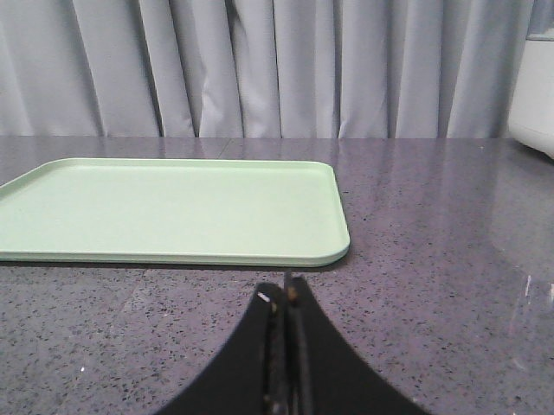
Q1. What's the depth to the surface at (14, 80), in inches? No need to be exact. Answer in JSON.
A1. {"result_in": 30}

Q2. Does the gap between the lens and the surface at (201, 333) exceed 21 inches? Answer in JSON.
A2. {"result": false}

Q3. Report the depth value at the surface at (484, 112). Use inches. No need to be exact. Answer in JSON.
A3. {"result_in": 29}

Q4. Roughly how far is the surface at (192, 48) from the surface at (18, 42) in the actual scene, in inches? No need to be exact. Answer in JSON.
A4. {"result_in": 12}

Q5. How far does the camera sit from the surface at (45, 57), in inches? No need to be exact. Answer in JSON.
A5. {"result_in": 29}

Q6. How far away does the surface at (303, 123) sit from the point where this was shot, in inches? No need to be exact. Answer in JSON.
A6. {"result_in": 30}

